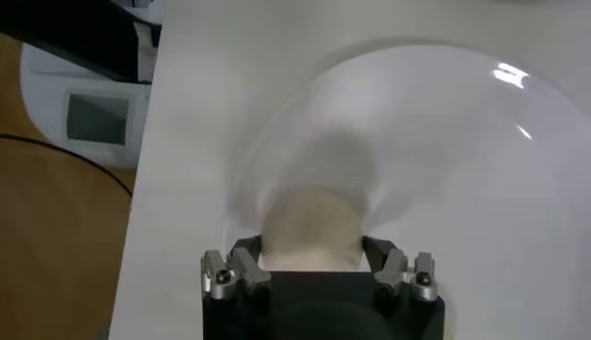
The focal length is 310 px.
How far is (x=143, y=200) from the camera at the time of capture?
26.1 centimetres

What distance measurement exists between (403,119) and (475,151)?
0.210 feet

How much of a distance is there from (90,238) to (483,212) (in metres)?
1.23

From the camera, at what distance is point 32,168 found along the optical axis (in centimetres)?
111.3

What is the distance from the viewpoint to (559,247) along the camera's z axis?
23.9cm

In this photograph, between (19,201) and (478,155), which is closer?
(478,155)

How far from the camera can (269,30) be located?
274 millimetres

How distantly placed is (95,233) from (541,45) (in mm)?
1276

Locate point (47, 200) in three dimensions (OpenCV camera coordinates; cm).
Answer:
(-90.9, 9.5, 109.7)

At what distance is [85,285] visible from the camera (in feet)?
3.47

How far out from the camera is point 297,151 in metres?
0.25

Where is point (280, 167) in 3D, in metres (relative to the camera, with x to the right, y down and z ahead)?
(-0.015, -0.005, 0.245)

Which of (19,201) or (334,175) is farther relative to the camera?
(19,201)

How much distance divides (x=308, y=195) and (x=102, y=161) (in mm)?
822

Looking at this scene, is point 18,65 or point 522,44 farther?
point 18,65

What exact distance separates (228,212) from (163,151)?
85 millimetres

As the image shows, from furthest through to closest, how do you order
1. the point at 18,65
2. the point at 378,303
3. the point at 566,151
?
1. the point at 18,65
2. the point at 566,151
3. the point at 378,303

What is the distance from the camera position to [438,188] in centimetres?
24.8

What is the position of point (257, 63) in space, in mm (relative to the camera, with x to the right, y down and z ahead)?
(-37, -98, 271)

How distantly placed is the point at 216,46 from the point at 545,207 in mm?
307

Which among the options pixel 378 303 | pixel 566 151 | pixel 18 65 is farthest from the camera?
pixel 18 65

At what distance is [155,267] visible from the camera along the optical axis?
254 mm

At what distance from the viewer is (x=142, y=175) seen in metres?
0.26
